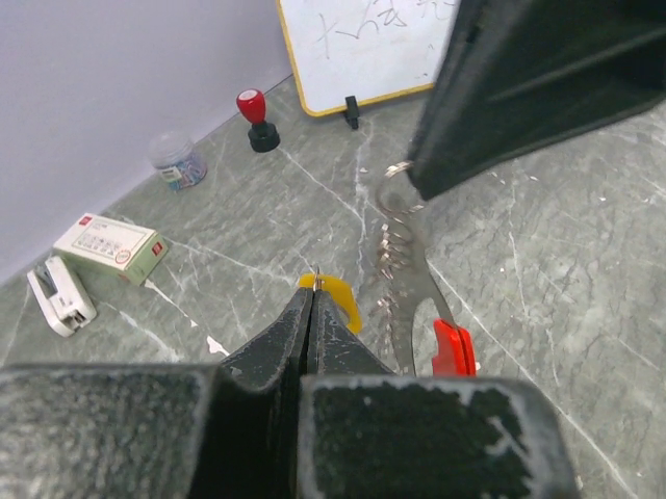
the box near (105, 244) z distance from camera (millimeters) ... 438
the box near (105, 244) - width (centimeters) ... 5.9
